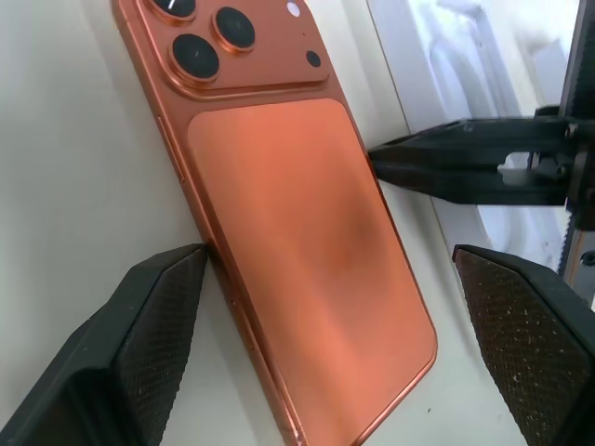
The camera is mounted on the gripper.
<question>Estimate the camera's range to the orange phone at (297,232).</question>
<answer>Roughly 10.8 centimeters</answer>
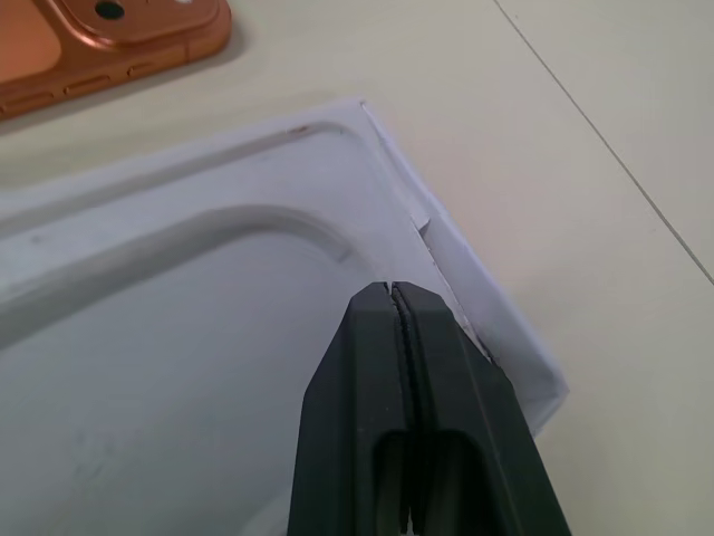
<question>Estimate the camera's range to the point at (49,56).</question>
<answer>Roughly 10.9 centimeters</answer>
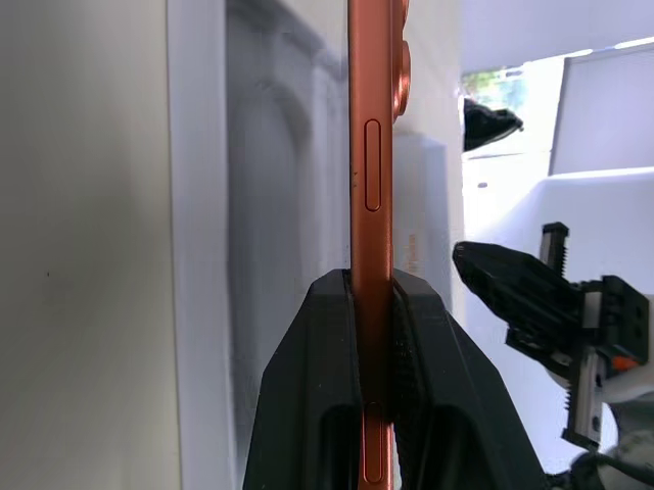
<question>Estimate the camera's range to the phone at (370,184).</question>
<answer>Roughly 8.2 centimeters</answer>
